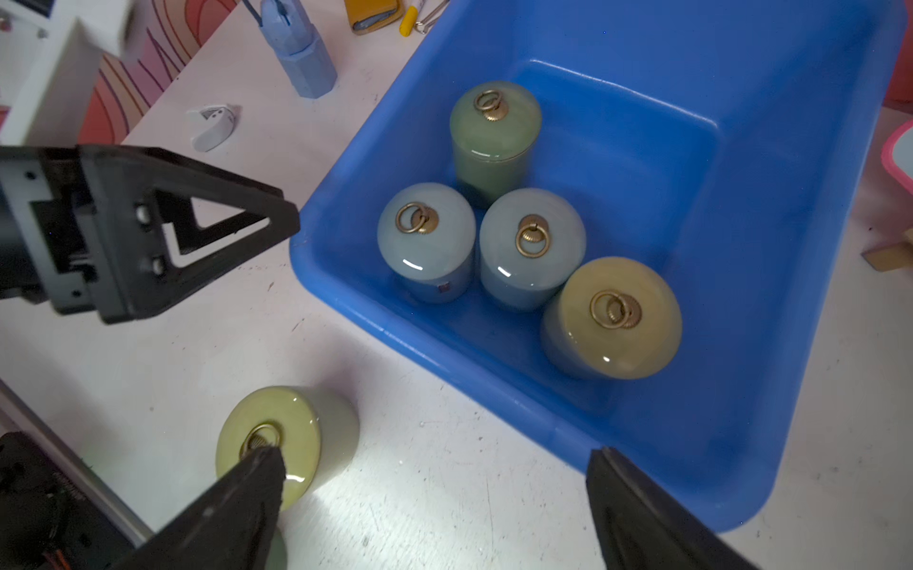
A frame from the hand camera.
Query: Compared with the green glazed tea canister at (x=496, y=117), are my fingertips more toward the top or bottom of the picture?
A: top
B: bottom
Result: B
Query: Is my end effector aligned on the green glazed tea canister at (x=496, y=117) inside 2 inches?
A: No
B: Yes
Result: A
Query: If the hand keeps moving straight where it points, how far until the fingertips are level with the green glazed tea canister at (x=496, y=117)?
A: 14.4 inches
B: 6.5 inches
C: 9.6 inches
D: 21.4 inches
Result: C
